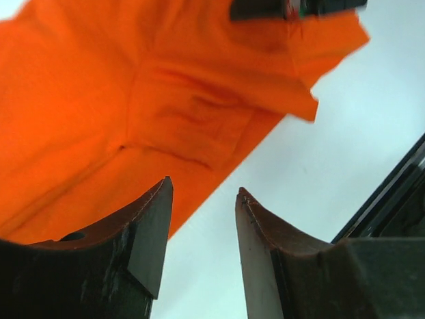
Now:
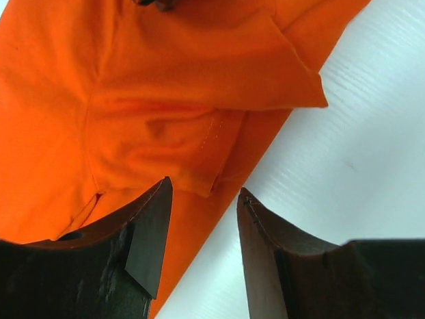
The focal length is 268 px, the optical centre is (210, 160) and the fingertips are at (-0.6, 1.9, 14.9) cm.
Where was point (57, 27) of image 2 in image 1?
out of view
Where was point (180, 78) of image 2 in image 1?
[218, 71]
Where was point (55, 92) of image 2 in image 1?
[111, 46]
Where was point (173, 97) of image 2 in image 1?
[212, 84]
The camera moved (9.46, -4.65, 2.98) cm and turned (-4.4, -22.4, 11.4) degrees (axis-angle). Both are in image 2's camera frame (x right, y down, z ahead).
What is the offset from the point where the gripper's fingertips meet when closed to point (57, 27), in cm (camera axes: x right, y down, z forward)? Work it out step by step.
Match in image 1: out of view, so can't triangulate
Depth by eye ≈ 17.4 cm
Right of the camera ≈ -10.1 cm
Down from the camera ≈ -8.7 cm
Offset = (right, down, depth) - fingertips = (-10.1, -8.7, 17.4) - (-0.6, 1.9, 14.9) = (-9.5, -10.6, 2.5) cm
Would the fingertips close on that exact spot? no
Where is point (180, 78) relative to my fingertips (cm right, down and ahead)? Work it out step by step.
Match in image 1: (218, 71)
Lens distortion: small
Corrected for the turn = (218, 71) rotated by (4.4, 22.4, -11.4) degrees = (308, 28)
Parallax in x = 308 - 180 = 128 px
Pixels from centre = 308 - 210 = 98 px
Depth = (focal length × move right - pixels from centre × move ahead) / parallax = (268 × 9.46 - 98 × 2.98) / 128 = (2535.28 - 292.04) / 128 = 2243.24 / 128 = 17.5 cm
Right of the camera = (x - centre x) × depth / focal length = (180 - 210) × 17.5 / 268 = -2.0 cm
Down from the camera = (y - centre y) × depth / focal length = (78 - 160) × 17.5 / 268 = -5.4 cm
Offset = (right, down, depth) - fingertips = (-2.0, -5.4, 17.5) - (-0.6, 1.9, 14.9) = (-1.4, -7.3, 2.6) cm
Would the fingertips close on that exact spot? no
